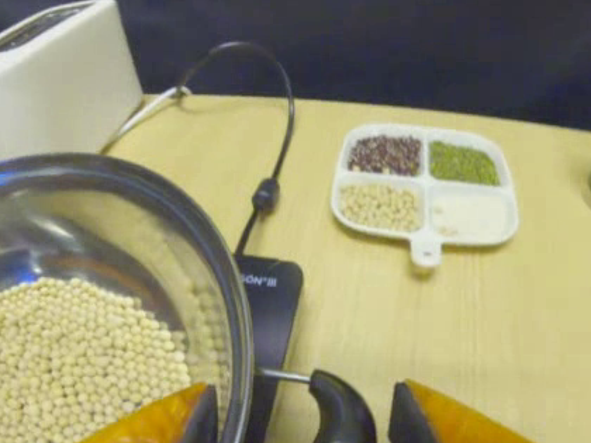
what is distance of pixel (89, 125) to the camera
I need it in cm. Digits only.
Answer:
40.5
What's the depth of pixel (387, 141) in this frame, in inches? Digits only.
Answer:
16.5
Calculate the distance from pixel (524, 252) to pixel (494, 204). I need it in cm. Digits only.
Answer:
5.3
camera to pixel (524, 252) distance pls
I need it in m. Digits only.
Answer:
0.334
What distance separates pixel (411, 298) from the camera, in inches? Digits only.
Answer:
12.3
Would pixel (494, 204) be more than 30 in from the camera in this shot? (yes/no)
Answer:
No
